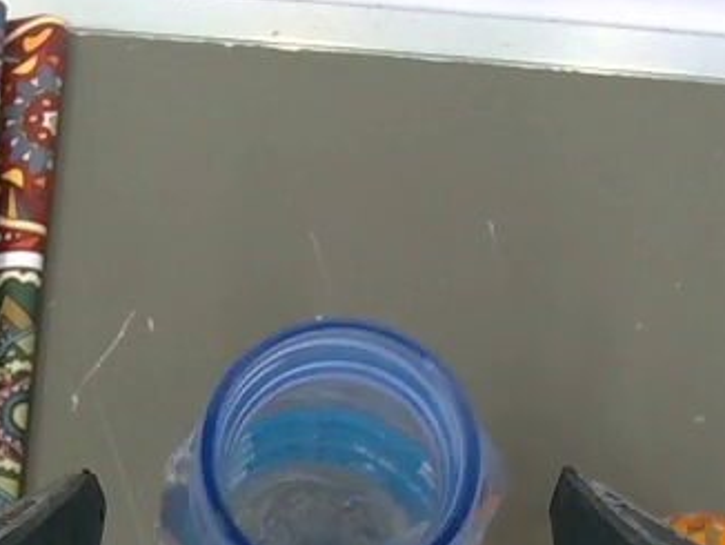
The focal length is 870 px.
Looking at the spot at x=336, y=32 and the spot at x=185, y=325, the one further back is the spot at x=336, y=32.
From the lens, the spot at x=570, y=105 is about 14.3 inches away.
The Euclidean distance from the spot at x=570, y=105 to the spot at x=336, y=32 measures 4.0 inches.
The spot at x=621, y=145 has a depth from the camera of 14.1 inches.
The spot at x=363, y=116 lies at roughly 14.0 inches from the camera.
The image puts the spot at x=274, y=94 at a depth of 14.1 inches.
